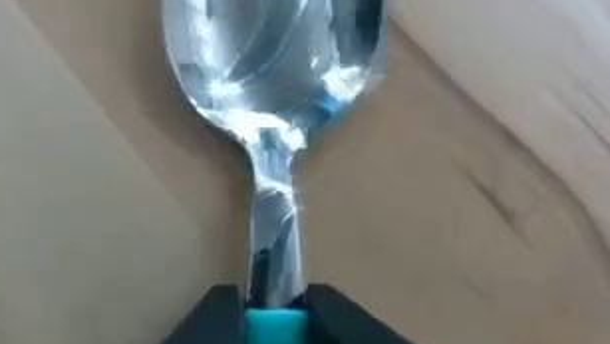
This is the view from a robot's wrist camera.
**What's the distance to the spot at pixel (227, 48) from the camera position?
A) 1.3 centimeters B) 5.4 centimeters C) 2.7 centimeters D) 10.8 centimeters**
D

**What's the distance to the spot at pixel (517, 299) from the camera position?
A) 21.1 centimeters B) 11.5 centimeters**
B

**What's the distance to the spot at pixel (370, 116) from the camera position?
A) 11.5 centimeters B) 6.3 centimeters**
A

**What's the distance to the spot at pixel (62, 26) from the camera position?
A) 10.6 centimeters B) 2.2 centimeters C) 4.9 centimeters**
A

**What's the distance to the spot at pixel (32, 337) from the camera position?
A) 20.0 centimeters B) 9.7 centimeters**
B

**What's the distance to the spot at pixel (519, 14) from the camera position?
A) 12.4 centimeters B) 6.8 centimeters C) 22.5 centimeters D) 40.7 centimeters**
A

